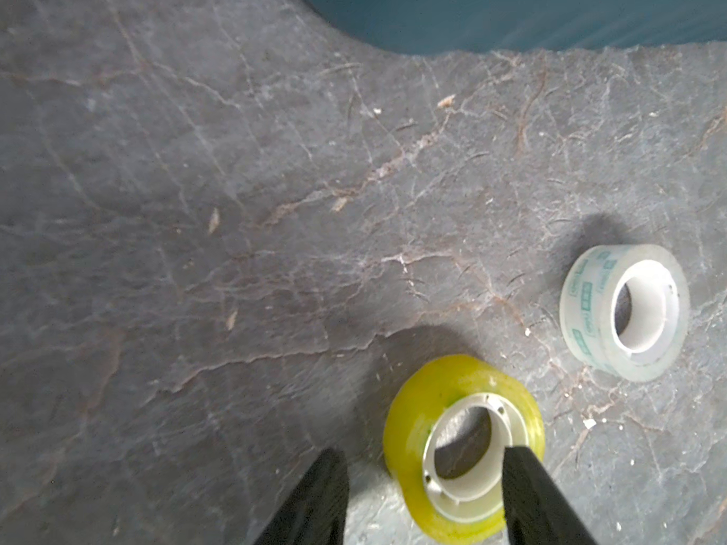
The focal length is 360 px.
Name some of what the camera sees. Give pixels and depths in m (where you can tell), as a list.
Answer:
- clear tape roll [624, 311]
- yellow tape roll [461, 402]: 0.100 m

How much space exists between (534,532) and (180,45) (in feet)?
0.441

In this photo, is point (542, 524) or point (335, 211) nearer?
point (542, 524)

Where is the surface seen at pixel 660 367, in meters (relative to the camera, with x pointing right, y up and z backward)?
(0.110, -0.033, -0.116)

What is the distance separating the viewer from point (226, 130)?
10.1cm

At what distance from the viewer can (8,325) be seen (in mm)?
94

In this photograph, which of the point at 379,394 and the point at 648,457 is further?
the point at 648,457

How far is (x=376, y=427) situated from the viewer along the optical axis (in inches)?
4.46

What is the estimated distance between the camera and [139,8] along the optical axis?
9.6 centimetres

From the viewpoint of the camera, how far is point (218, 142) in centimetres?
10.1

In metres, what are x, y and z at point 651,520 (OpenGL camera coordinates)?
(0.129, -0.104, -0.141)

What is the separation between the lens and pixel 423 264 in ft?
0.375

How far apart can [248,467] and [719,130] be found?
0.233m

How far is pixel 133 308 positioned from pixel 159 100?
49 millimetres

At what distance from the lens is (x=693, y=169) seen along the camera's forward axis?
0.140 metres

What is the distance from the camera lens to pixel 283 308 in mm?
106

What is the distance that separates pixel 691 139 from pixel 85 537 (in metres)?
0.248

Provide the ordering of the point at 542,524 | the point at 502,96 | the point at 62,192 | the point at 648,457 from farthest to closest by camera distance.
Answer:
the point at 648,457 > the point at 502,96 > the point at 62,192 > the point at 542,524
